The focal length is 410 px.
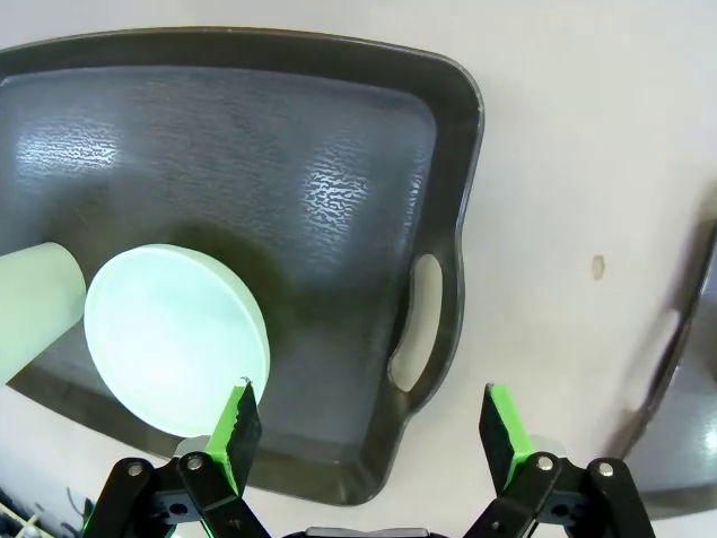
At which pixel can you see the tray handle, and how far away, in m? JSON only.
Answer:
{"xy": [421, 327], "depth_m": 0.244}

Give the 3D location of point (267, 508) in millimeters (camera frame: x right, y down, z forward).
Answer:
(-79, 204, 304)

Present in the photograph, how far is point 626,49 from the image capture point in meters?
0.188

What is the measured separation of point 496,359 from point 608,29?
0.730 feet

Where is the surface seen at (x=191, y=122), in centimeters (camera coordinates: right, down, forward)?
(-9.8, -8.7, 21.8)

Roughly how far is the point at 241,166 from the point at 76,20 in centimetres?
18.2

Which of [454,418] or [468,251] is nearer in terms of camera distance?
[468,251]

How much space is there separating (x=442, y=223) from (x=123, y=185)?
19.8 centimetres

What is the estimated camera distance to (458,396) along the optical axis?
259mm

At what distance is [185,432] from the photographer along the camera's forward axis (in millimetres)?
213

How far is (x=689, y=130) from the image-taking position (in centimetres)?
19.6

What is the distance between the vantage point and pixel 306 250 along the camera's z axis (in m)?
0.235

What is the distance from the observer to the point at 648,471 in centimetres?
26.5

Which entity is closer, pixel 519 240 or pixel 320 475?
pixel 519 240

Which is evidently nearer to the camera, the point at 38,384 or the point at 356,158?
the point at 356,158

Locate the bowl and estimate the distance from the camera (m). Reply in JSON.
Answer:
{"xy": [175, 336], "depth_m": 0.210}

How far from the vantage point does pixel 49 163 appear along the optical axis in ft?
0.757

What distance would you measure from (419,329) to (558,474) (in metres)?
0.160

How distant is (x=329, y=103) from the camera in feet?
0.693
